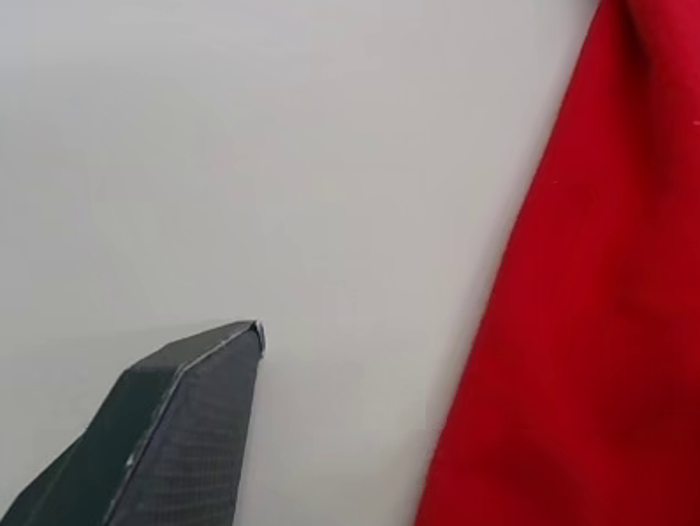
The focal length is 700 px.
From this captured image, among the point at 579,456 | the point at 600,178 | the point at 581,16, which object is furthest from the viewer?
the point at 581,16

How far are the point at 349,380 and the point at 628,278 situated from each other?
0.149 ft

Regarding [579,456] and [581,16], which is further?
[581,16]

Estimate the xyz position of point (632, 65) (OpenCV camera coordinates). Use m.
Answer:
(0.054, -0.038, 0.128)

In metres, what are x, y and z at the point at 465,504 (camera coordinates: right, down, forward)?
(0.014, 0.030, 0.085)

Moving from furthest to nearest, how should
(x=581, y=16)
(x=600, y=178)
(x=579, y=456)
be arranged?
1. (x=581, y=16)
2. (x=600, y=178)
3. (x=579, y=456)

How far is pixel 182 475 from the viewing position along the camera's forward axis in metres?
0.071

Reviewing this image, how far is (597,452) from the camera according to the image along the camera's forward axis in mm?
89

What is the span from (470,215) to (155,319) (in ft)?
0.180

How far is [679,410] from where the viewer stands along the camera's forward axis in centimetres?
9.1

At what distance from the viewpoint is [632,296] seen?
0.101 metres

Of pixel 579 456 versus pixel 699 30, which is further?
pixel 699 30

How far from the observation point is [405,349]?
106 mm

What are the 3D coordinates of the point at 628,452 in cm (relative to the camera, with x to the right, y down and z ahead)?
(3.8, 2.6, 8.9)

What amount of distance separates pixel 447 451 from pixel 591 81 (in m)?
0.076

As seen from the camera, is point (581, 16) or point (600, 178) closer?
point (600, 178)

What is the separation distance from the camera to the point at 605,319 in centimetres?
10.1

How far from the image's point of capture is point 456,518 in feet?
0.276

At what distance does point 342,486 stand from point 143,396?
0.035 meters

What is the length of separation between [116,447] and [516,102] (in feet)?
0.334

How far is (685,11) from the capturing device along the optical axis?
0.129 meters

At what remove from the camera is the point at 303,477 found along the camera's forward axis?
0.095 m
